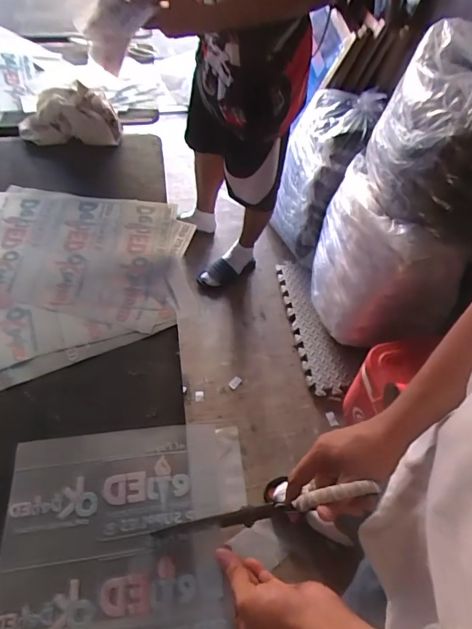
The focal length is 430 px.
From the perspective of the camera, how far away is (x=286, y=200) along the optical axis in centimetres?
176.1

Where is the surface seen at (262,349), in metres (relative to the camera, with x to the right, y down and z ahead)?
(0.095, 0.124, 1.519)

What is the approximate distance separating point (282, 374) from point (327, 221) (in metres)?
0.560

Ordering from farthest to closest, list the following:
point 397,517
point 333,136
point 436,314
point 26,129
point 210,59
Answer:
1. point 333,136
2. point 436,314
3. point 210,59
4. point 26,129
5. point 397,517

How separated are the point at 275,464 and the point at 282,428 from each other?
0.120 meters

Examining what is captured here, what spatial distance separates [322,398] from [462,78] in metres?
0.952

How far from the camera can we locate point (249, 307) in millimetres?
1634

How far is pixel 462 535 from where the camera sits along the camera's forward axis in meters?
0.314

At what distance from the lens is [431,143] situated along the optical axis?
3.489 ft

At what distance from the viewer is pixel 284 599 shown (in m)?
0.370

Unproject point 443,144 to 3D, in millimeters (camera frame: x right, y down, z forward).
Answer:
(496, -405, 1031)

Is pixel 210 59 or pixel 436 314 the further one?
pixel 436 314

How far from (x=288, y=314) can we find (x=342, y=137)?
67.1 cm

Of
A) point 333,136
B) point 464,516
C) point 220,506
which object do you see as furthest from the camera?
point 333,136

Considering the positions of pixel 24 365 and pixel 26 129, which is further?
pixel 26 129

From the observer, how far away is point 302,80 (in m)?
1.161

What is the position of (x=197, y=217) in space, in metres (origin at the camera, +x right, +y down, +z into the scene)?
(-0.158, -0.396, 1.771)

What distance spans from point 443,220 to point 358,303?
326 mm

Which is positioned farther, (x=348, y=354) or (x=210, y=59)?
(x=348, y=354)

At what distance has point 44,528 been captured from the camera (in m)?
0.457

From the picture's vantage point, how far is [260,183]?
1263mm

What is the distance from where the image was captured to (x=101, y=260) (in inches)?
26.92

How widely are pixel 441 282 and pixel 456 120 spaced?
0.477m
